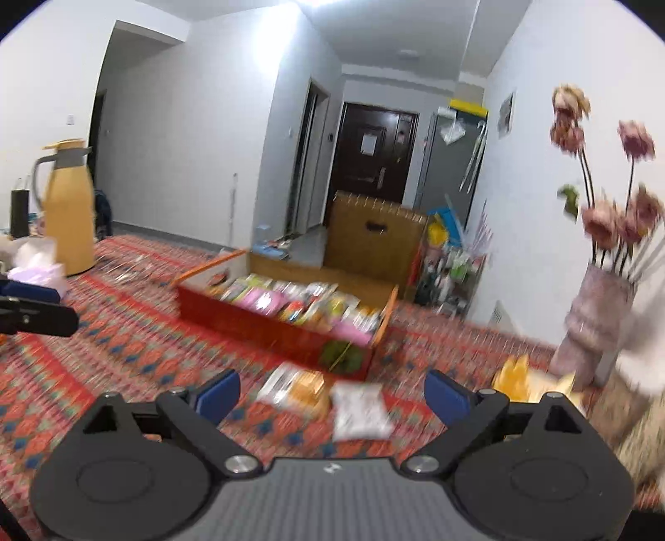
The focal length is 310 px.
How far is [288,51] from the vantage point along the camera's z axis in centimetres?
225.0

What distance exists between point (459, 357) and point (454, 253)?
5.033 ft

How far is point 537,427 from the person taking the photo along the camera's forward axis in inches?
2.47

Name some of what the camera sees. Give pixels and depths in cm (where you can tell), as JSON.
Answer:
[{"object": "yellow thermos", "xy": [69, 207]}, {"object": "box", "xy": [266, 329], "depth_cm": 42.0}]

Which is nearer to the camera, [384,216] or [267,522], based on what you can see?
[267,522]

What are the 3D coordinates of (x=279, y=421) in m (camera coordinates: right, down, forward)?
(-0.061, 0.136, 0.327)

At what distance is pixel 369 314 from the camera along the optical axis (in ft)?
1.890

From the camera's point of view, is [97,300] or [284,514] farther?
[97,300]

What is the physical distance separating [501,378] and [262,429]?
0.347 meters

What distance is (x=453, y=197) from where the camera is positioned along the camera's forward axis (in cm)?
273.0

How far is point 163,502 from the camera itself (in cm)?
4.0

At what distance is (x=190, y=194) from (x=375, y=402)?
3.237 m

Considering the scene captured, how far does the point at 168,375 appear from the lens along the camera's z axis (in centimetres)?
35.0

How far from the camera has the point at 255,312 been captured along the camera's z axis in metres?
0.414

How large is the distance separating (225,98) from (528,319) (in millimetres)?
3086

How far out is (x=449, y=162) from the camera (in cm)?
261.5

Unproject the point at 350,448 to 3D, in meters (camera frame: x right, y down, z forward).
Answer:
(0.017, 0.159, 0.308)
